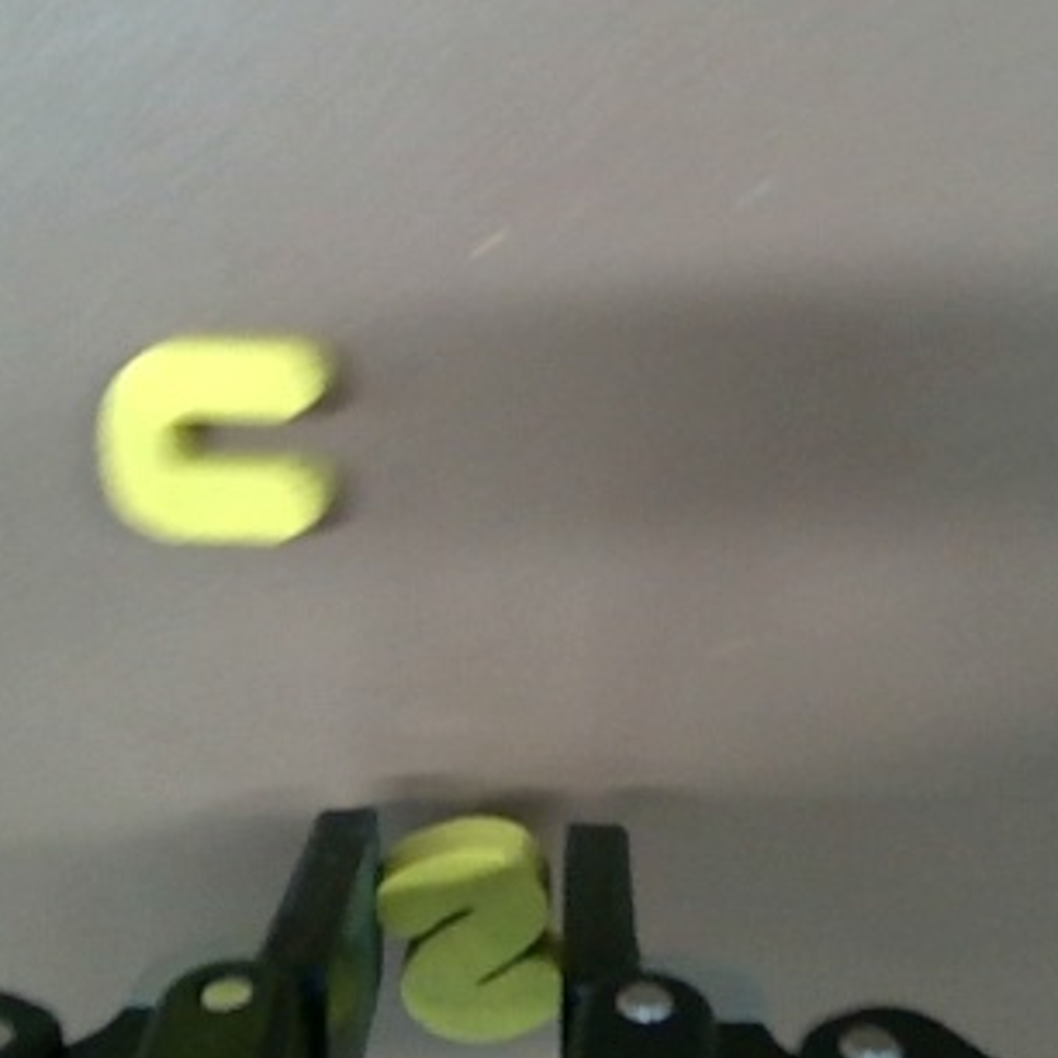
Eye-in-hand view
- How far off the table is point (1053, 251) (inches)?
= 0.0
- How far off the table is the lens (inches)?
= 6.2
